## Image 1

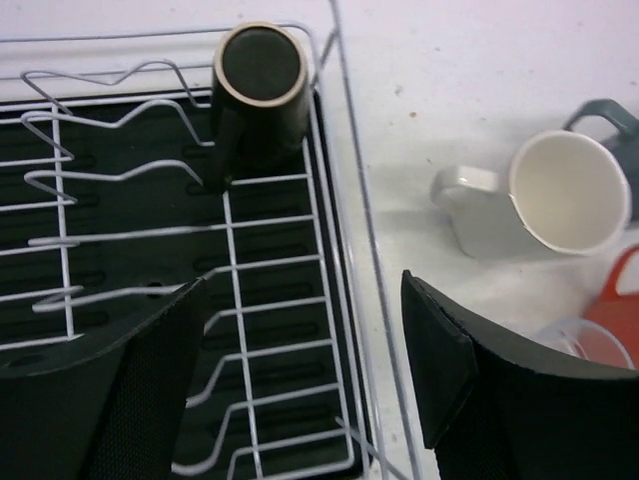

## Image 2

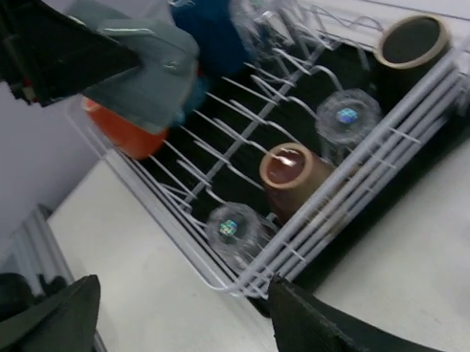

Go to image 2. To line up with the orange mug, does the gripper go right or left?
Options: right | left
left
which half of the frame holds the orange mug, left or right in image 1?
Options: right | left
right
